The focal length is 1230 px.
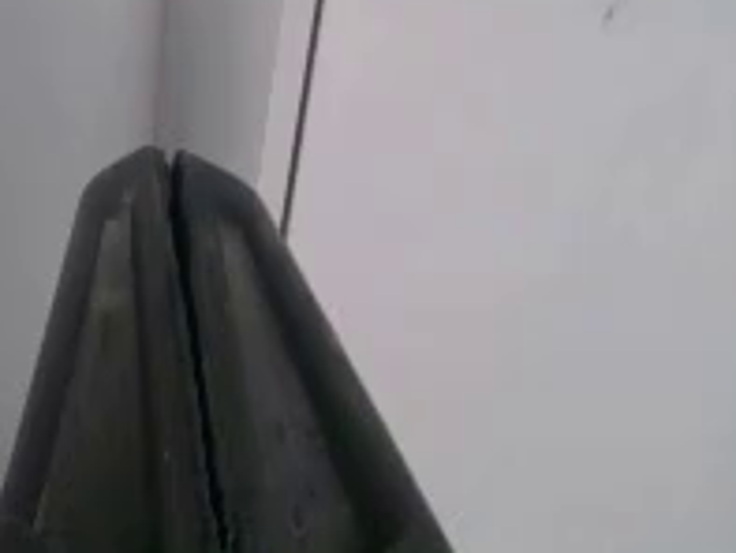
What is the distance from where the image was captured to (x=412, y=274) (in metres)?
0.463

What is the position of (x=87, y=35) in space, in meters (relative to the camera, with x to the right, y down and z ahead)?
(-0.165, -0.144, 0.701)

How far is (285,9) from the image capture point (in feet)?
1.243

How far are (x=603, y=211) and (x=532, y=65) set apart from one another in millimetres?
72

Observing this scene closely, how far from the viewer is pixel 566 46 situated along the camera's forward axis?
0.413 meters

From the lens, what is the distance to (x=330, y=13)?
384 mm

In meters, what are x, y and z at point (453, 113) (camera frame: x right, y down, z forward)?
(0.026, -0.054, 0.420)

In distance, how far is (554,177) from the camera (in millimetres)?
447

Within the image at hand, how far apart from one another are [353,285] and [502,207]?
0.060 m

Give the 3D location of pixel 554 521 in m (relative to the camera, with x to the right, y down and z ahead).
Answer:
(0.079, 0.108, 0.573)

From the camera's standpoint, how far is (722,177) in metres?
0.462

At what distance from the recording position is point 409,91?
410 millimetres

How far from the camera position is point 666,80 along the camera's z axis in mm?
430

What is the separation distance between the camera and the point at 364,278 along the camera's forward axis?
0.458m
